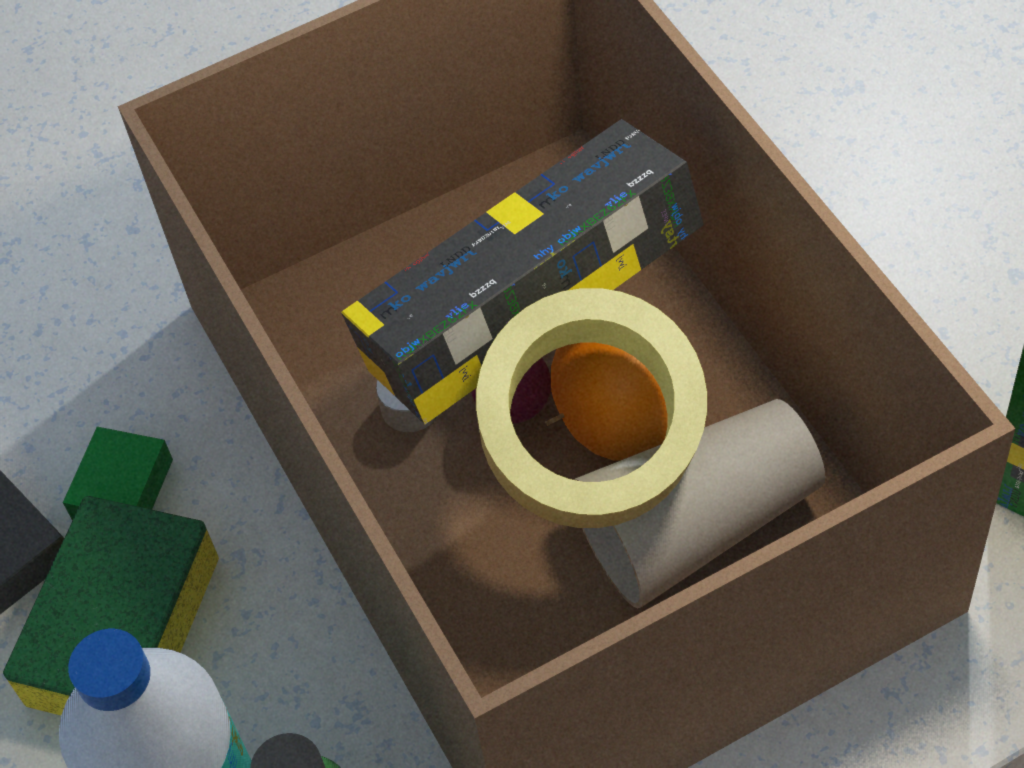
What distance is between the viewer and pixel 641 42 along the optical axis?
100.0 cm

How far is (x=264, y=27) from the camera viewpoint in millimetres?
1224

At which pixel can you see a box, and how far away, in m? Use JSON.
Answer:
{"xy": [523, 264], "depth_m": 0.910}

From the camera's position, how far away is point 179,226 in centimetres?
95.5

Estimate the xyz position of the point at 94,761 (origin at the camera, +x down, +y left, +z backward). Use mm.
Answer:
(155, 171, -796)

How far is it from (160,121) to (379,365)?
0.18m

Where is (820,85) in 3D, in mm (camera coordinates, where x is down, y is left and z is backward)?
(-178, -184, -1161)

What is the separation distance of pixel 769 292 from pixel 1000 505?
161 mm

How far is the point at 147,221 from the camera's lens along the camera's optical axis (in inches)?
45.02

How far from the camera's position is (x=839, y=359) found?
0.95 m

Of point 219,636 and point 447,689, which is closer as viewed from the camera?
point 447,689

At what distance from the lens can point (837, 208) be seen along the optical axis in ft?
3.64

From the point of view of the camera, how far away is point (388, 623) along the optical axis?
90.5 cm

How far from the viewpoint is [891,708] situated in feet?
3.08

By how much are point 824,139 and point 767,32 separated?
0.09m

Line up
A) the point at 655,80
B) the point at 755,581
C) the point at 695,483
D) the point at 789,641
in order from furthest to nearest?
the point at 655,80 → the point at 695,483 → the point at 789,641 → the point at 755,581

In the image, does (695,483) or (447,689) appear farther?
(695,483)

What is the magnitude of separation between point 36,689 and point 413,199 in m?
0.36
